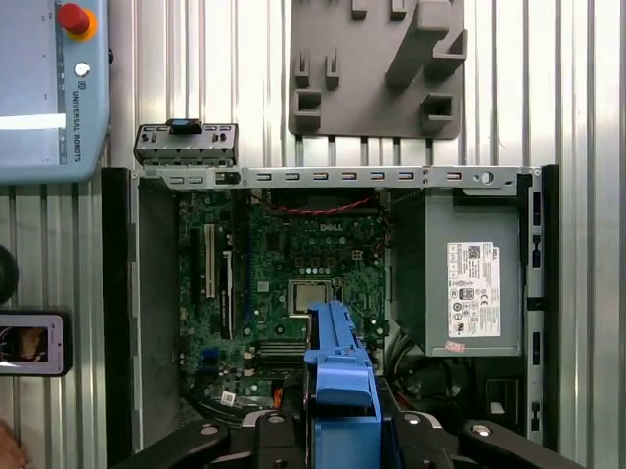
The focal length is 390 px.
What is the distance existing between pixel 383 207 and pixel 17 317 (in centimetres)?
46.1

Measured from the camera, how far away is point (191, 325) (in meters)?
0.456

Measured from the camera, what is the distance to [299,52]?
0.455 m

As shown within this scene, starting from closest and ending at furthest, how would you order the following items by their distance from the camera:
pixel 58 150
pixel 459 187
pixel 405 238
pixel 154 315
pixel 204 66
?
1. pixel 459 187
2. pixel 154 315
3. pixel 405 238
4. pixel 58 150
5. pixel 204 66

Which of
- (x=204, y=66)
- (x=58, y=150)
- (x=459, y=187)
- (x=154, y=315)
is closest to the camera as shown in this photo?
(x=459, y=187)

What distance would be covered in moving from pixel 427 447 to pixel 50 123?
0.507 meters

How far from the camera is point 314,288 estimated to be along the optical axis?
45.0 cm

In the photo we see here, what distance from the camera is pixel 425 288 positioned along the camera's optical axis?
0.317 metres

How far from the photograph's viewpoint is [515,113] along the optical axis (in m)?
0.471

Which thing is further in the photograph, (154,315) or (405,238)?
(405,238)

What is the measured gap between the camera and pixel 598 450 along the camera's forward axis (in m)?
0.478

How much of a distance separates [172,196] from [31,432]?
1.146 ft

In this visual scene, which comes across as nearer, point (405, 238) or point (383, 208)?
point (405, 238)

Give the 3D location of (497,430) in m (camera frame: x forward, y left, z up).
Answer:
(0.104, -0.050, -0.052)

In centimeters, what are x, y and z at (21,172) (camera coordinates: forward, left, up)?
(43.9, 33.6, 7.7)

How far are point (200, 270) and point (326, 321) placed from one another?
28.2cm

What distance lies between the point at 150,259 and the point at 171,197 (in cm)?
11.5

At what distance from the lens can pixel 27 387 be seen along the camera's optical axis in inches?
18.78

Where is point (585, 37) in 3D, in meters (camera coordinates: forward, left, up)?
(0.470, -0.334, 0.248)

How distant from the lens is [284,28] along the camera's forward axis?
1.538 ft

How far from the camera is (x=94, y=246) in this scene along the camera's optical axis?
1.553 ft

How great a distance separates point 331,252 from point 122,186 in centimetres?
23.6
